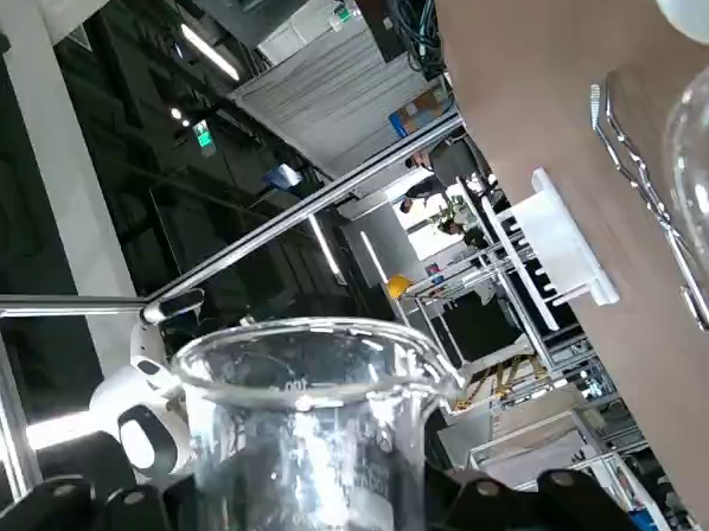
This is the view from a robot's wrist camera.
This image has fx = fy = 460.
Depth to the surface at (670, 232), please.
13.9in
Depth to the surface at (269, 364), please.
5.0in
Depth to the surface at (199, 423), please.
3.9in
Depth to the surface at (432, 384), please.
4.1in
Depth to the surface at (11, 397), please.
35.4in
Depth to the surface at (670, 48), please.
9.9in
